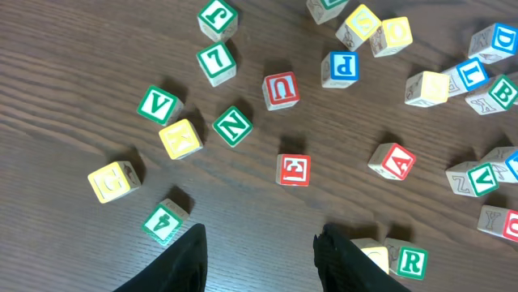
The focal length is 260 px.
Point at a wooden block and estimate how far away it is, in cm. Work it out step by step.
Location: (216, 61)
Opposite edges: (208, 47), (226, 79)
Span in pixels = sqrt((226 - 208)^2 + (79 - 47)^2) = 37 px
True span ≈ 3.6 cm
Depth = focal length * true span / span in pixels = 260 * 3.6 / 37 = 25.3 cm
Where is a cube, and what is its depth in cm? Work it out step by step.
Location: (360, 25)
Opposite edges: (347, 17), (367, 38)
Span in pixels = sqrt((367 - 347)^2 + (38 - 17)^2) = 29 px
True span ≈ 3.0 cm
Depth = focal length * true span / span in pixels = 260 * 3.0 / 29 = 26.9 cm
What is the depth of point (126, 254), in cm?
27.0
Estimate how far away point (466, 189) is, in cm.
28.4
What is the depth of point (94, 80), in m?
0.276
